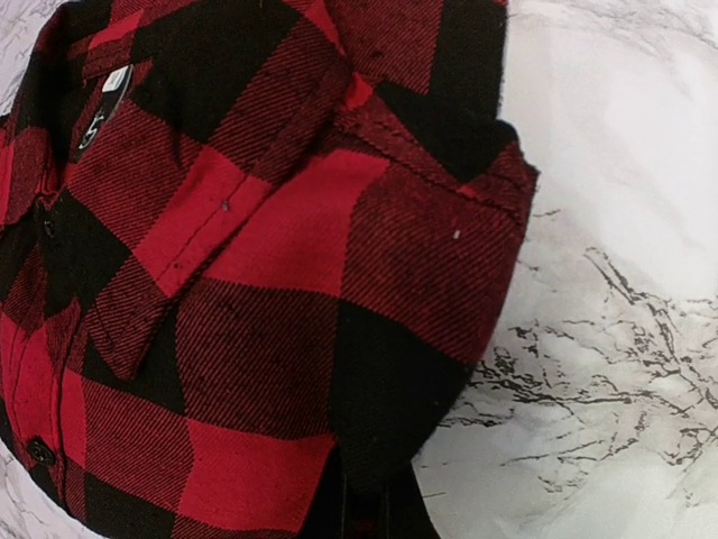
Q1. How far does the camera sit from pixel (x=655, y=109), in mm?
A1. 87 mm from the camera.

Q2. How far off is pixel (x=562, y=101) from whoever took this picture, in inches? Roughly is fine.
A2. 4 in from the camera.

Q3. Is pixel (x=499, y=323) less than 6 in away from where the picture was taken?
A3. yep

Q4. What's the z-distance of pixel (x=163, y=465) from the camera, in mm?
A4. The depth is 88 mm.

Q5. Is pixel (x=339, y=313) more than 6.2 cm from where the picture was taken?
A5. yep

